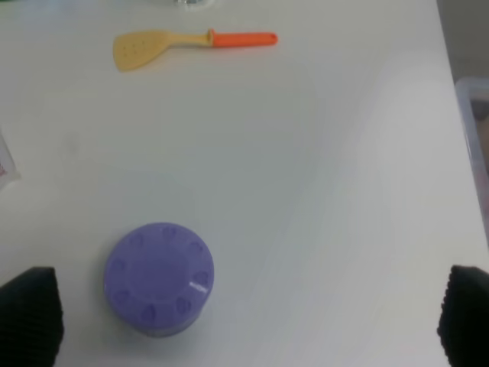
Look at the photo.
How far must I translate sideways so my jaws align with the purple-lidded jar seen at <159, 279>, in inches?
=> About 2.3 in to the left.
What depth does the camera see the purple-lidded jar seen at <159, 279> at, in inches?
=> Estimated at 12.8 in.
